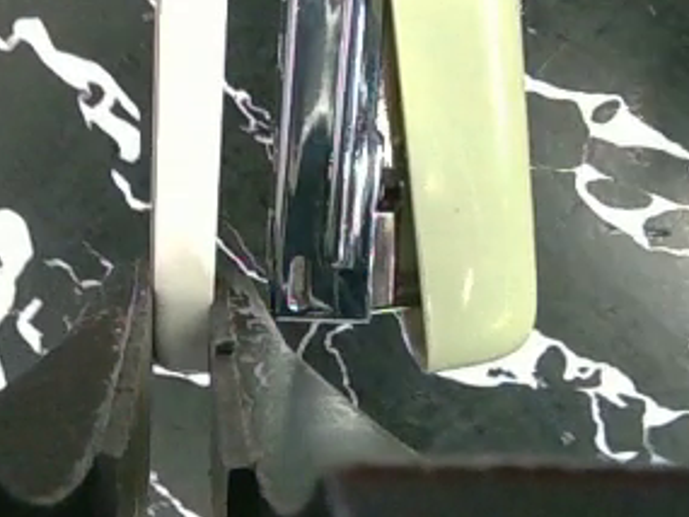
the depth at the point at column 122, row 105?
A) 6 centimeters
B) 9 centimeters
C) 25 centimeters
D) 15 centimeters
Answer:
C
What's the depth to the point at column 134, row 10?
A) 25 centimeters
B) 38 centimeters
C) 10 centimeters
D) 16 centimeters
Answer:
A
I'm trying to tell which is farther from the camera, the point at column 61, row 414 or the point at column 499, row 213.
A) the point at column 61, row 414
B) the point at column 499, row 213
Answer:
B
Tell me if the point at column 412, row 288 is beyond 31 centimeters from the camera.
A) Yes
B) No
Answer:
B
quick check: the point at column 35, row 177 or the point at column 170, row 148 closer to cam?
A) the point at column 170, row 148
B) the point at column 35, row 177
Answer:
A
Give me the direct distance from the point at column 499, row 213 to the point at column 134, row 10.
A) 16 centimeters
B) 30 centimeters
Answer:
A
